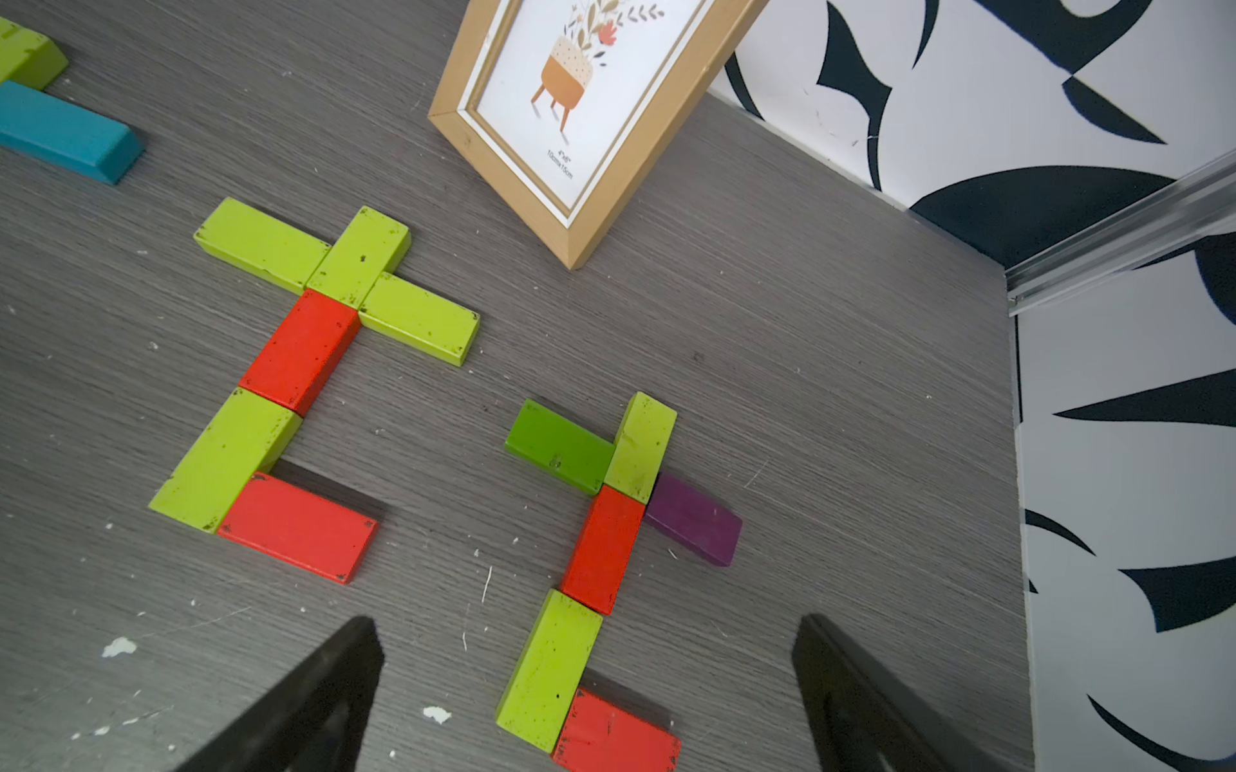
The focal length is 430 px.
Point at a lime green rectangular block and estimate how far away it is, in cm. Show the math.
Position in the image: (251, 239)
Endpoints: (247, 271), (273, 217)
Span in pixels = √((273 - 247)² + (271 - 217)²) = 60 px
Actual span ≈ 3.3 cm
Depth = focal length × actual span / span in pixels = 430 × 3.3 / 60 = 23.6 cm
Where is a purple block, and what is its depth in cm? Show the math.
Position in the image: (684, 513)
Endpoints: (652, 493), (736, 546)
Span in pixels = √((736 - 652)² + (546 - 493)²) = 99 px
Actual span ≈ 5.8 cm
Depth = focal length × actual span / span in pixels = 430 × 5.8 / 99 = 25.2 cm
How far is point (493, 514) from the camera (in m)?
0.239
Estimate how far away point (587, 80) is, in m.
0.245
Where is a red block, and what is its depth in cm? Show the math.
Position in the image: (280, 521)
Endpoints: (235, 502), (363, 553)
Span in pixels = √((363 - 235)² + (553 - 502)²) = 138 px
Actual span ≈ 6.1 cm
Depth = focal length × actual span / span in pixels = 430 × 6.1 / 138 = 19.0 cm
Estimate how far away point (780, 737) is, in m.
0.239
